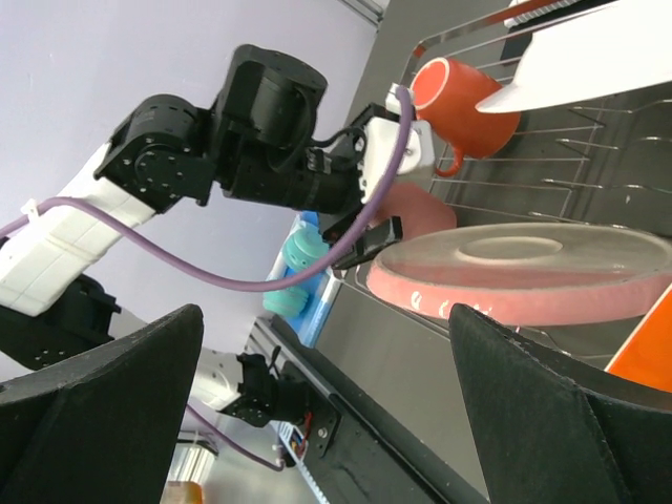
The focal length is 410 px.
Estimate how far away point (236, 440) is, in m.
0.841
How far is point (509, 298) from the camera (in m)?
0.207
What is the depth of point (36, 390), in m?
0.073
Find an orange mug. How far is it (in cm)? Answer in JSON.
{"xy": [448, 88], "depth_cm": 40.4}
